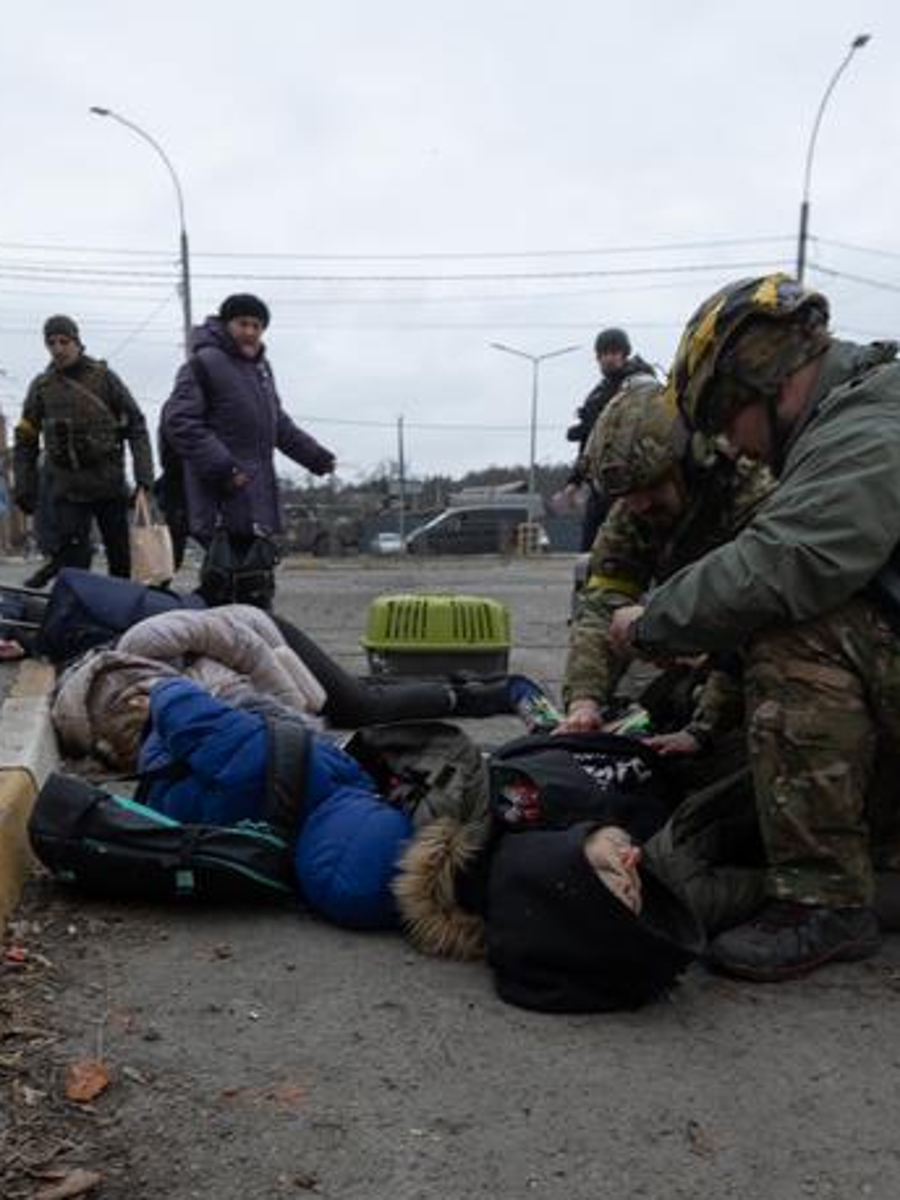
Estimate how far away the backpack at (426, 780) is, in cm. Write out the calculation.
Opposite edges: (349, 753), (486, 753)
True size ≈ 35.0 cm
Size in the image = 486 − 349 = 137 px
Focal length ≈ 1060 px
Depth = focal length × true size ÷ size in the image = 1060 × 35.0 ÷ 137 = 270.8 cm
